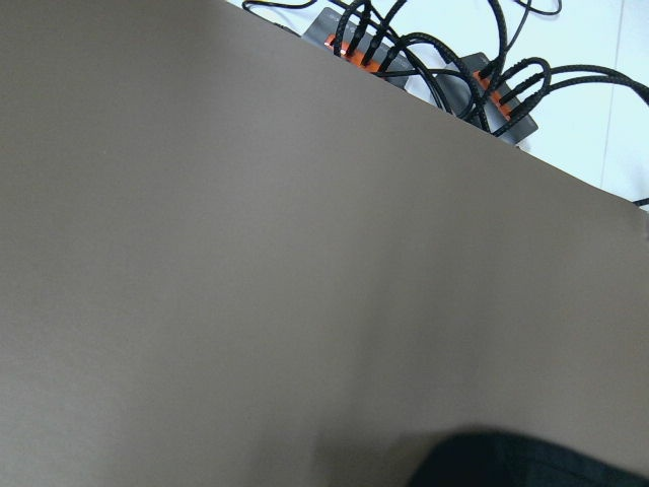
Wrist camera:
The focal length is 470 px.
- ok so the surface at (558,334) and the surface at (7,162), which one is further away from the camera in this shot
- It would be the surface at (558,334).
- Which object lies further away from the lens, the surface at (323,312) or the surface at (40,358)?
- I'd go with the surface at (323,312).
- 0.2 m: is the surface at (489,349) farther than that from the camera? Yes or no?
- yes
